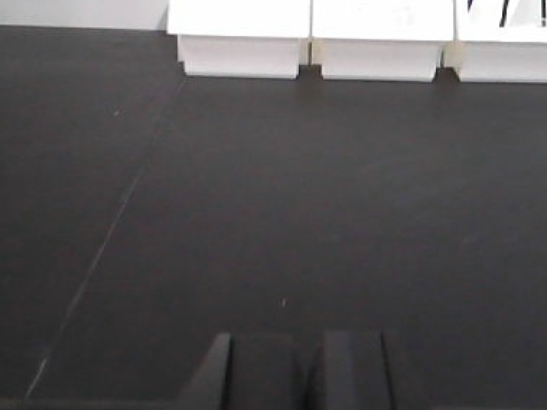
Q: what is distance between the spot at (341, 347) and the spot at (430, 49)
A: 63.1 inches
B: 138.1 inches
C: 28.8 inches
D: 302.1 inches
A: C: 28.8 inches
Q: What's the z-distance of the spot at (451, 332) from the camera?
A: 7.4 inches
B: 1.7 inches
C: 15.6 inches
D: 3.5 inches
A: C: 15.6 inches
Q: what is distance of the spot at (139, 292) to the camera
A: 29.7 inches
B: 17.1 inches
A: B: 17.1 inches
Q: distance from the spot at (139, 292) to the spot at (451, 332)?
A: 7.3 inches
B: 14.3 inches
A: A: 7.3 inches
